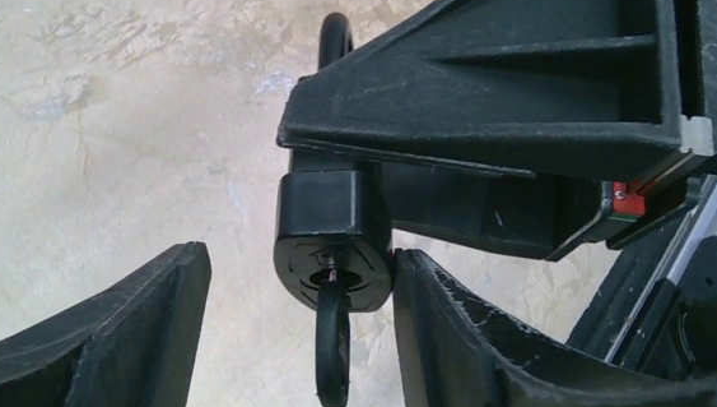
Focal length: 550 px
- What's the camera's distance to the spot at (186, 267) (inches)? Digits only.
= 4.9
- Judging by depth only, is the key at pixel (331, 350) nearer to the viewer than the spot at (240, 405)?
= Yes.
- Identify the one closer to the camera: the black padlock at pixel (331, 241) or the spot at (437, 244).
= black padlock at pixel (331, 241)
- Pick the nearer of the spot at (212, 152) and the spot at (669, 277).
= spot at (212, 152)
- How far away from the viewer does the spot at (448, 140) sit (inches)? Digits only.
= 4.7
